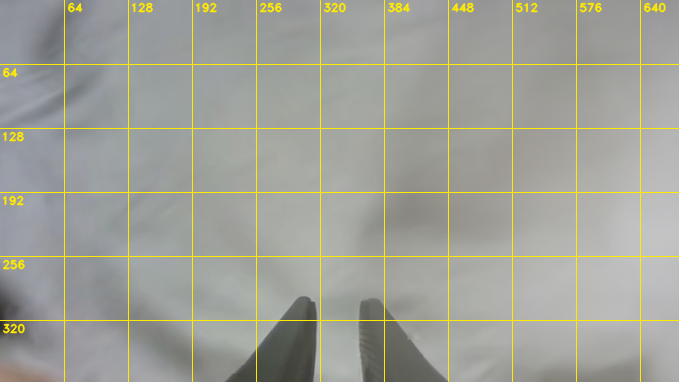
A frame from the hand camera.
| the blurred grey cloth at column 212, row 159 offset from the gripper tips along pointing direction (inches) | 3.3 |
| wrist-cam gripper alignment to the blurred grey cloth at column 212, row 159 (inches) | left: 2.4 and up: 0.6 |
